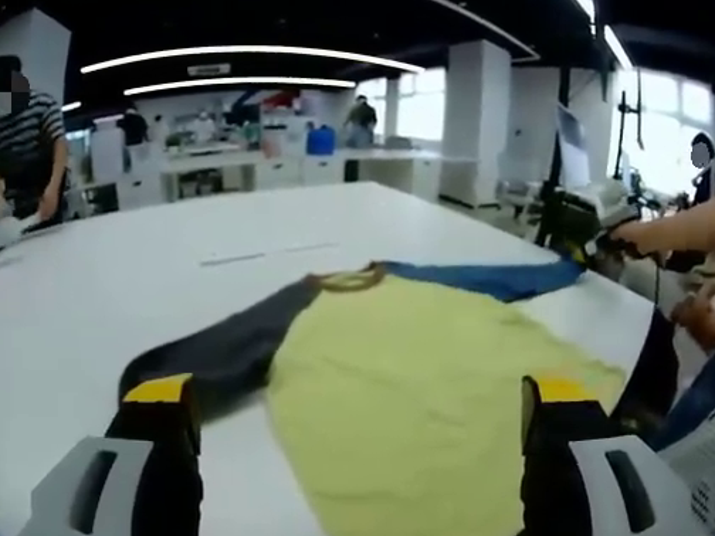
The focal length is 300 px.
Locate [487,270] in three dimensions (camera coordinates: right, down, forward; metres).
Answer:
(0.239, 0.005, 0.519)

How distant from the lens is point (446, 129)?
391.9 centimetres

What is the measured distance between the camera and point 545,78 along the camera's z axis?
314.1 cm

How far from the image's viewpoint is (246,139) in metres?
4.54

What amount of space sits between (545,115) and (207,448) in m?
4.87

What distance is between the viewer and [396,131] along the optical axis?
518.1 centimetres

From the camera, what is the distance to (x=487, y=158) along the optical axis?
3.60m

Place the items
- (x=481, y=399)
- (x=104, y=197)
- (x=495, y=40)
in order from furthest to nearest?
(x=495, y=40)
(x=104, y=197)
(x=481, y=399)

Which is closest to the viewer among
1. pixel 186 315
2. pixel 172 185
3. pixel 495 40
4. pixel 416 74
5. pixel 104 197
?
pixel 186 315

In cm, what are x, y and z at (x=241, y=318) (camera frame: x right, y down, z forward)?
(-15.2, 6.7, 37.3)

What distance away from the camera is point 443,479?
182 mm

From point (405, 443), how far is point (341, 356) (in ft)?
0.41

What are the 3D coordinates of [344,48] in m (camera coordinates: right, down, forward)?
(-0.235, -3.698, 4.110)

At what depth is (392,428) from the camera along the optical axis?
0.23 meters

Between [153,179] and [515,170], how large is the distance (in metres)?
4.55

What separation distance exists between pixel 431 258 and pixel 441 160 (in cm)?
290.4

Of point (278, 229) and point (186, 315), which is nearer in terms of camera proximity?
point (186, 315)

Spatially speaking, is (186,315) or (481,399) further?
(186,315)

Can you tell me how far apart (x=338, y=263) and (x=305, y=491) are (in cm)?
40.8

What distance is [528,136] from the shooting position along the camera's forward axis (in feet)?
12.02

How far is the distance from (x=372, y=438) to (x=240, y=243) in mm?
510

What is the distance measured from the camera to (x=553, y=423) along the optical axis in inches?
2.56

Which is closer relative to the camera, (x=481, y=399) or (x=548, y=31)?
(x=481, y=399)
